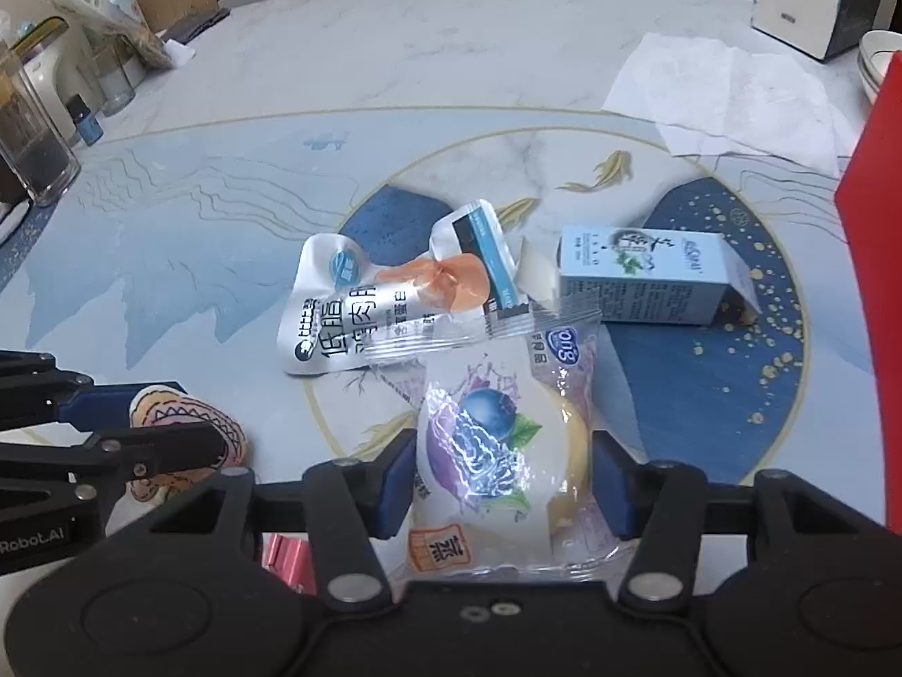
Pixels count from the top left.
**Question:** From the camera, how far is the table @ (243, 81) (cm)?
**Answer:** roughly 40.0 cm

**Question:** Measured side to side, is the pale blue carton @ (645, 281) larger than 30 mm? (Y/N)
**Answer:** Y

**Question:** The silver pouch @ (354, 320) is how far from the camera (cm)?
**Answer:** roughly 21.8 cm

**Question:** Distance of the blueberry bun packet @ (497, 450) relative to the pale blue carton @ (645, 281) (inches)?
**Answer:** roughly 3.9 in

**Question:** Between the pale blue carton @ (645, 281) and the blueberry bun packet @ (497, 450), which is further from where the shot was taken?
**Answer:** the pale blue carton

